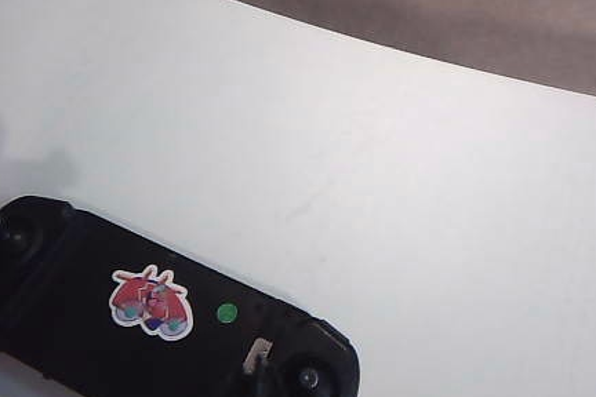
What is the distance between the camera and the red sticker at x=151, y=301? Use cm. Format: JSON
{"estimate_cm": 30.7}
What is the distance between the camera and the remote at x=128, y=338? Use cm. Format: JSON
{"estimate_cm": 29.8}
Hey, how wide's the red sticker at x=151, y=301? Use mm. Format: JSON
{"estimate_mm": 39}
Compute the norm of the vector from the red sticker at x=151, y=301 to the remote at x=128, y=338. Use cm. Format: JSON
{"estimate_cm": 1.9}
